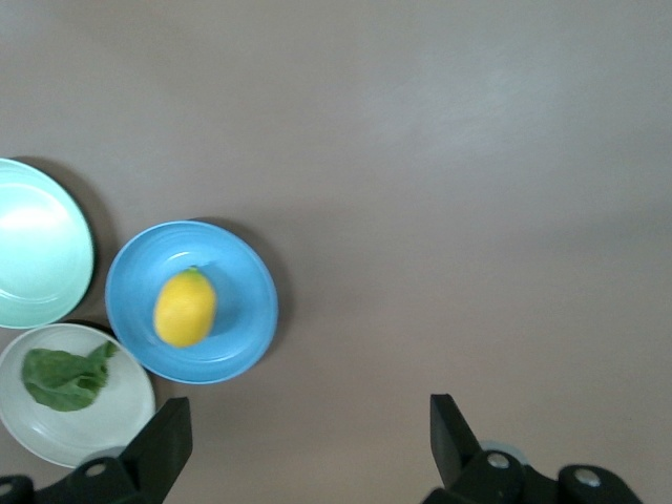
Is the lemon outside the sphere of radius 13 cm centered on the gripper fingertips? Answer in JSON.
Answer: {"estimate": true}
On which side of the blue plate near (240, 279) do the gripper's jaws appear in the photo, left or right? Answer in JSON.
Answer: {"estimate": "right"}
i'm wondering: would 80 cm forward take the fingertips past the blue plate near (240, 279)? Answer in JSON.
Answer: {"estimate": true}
